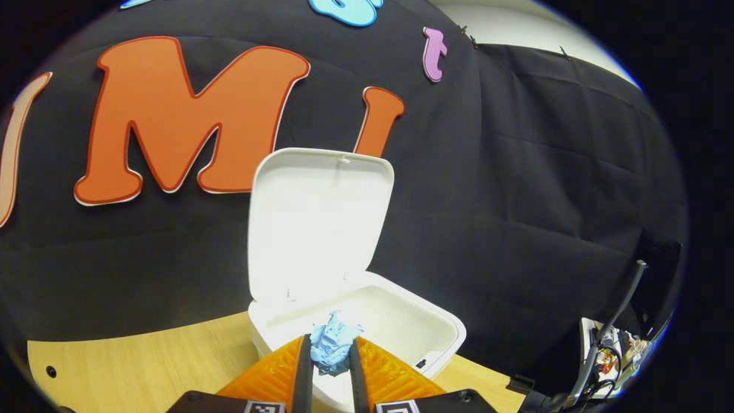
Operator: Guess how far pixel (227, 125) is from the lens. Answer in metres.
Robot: Roughly 0.314 metres
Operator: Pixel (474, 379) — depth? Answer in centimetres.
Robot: Roughly 36.9 centimetres
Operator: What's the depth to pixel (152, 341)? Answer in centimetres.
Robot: Roughly 25.4 centimetres
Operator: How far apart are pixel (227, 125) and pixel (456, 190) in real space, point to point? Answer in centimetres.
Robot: Roughly 88.1 centimetres
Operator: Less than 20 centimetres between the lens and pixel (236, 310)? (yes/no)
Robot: No
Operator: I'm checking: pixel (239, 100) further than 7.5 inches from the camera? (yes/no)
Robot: Yes
